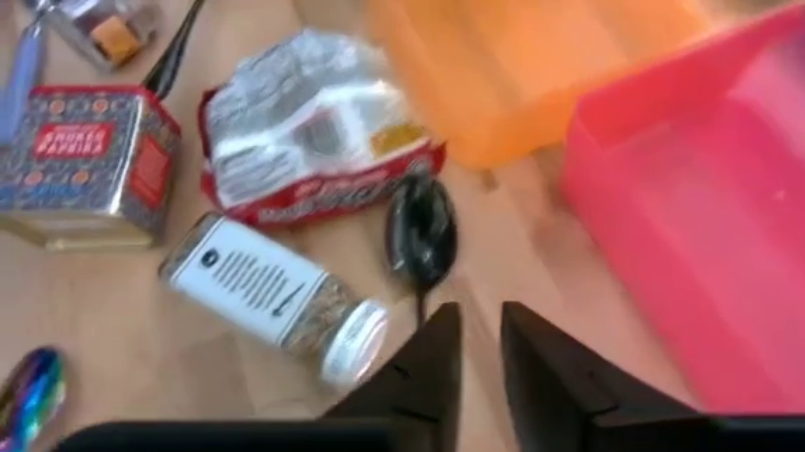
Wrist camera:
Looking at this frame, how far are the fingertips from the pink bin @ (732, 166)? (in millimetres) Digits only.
274
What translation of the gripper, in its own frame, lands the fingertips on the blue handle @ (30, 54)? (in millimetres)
left: 293; up: 72; forward: 237
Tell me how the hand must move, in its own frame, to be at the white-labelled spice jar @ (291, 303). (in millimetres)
left: 83; down: 43; forward: 95
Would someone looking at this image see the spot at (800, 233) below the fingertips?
no
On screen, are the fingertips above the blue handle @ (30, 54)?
no
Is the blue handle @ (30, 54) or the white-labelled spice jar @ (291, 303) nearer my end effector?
white-labelled spice jar
